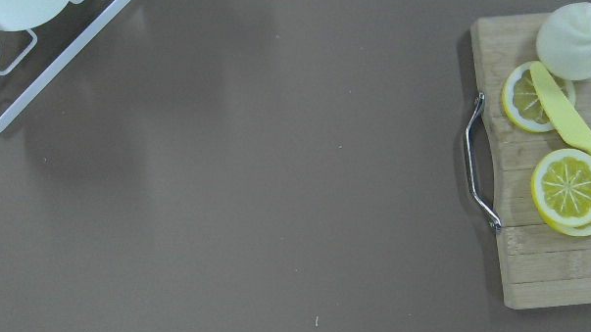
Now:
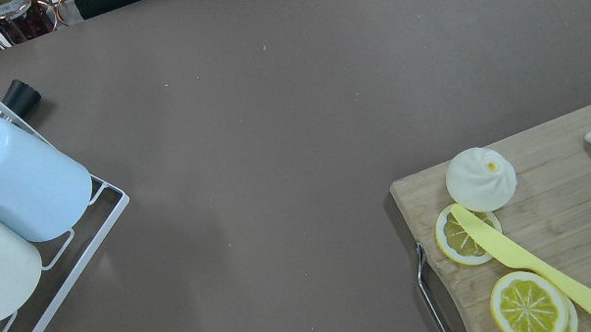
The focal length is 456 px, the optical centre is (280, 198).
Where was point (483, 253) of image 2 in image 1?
[546, 121]
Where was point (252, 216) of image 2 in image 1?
[311, 12]
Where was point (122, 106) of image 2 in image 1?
out of view
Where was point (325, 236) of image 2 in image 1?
[384, 57]
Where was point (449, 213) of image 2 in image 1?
[527, 70]
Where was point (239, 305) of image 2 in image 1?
[272, 102]
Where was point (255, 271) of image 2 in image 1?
[298, 72]
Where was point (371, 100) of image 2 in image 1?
out of view
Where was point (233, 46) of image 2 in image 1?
out of view
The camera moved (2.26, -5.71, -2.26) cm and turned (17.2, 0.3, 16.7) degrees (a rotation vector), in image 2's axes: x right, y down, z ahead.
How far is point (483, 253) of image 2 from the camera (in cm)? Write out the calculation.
Same point in image 1: (546, 121)
Lens distortion: small
Corrected for the turn = (546, 121) rotated by (-17.2, -0.3, -16.7) degrees = (522, 186)
Shift in y = 186 - 253 = -67 px
Pixels from centre = 186 - 198 = -12 px
Depth = (focal length × move down - pixels from centre × move ahead) / shift = (456 × (-5.71) - (-12) × (-2.26)) / (-67) = (-2603.76 - 27.12) / (-67) = -2630.88 / (-67) = 39.3 cm
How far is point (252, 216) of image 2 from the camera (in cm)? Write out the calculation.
Same point in image 1: (311, 12)
Lens distortion: small
Corrected for the turn = (311, 12) rotated by (-17.2, -0.3, -16.7) degrees = (275, 156)
Shift in y = 156 - 216 = -60 px
Pixels from centre = 156 - 198 = -42 px
Depth = (focal length × move down - pixels from centre × move ahead) / shift = (456 × (-5.71) - (-42) × (-2.26)) / (-60) = (-2603.76 - 94.92) / (-60) = -2698.68 / (-60) = 45.0 cm
